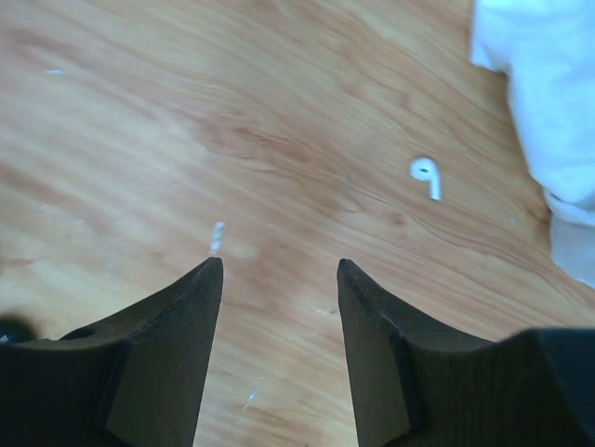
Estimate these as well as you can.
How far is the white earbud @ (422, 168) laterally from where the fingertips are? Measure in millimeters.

Right 96 mm.

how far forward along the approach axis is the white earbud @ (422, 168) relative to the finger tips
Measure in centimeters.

11.0 cm.

